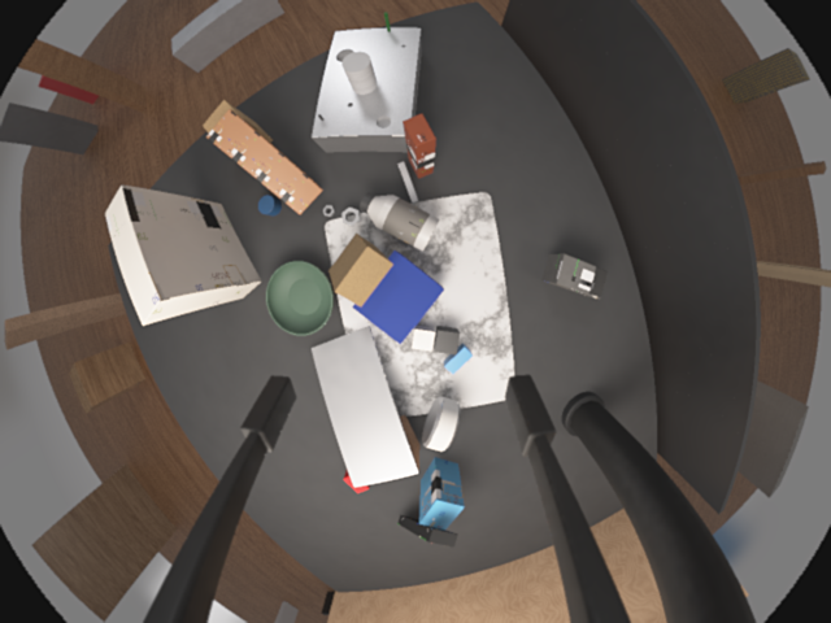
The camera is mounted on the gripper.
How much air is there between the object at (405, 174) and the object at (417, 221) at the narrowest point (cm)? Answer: 0.8
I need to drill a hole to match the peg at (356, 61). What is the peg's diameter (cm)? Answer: 3.8
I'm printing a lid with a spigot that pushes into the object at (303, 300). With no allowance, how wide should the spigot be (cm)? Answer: 11.2
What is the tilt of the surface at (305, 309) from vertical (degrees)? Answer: 87
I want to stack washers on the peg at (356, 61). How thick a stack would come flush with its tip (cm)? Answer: 6.0
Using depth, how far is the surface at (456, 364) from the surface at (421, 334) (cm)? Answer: 7.2
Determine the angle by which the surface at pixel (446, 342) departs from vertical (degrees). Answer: 90
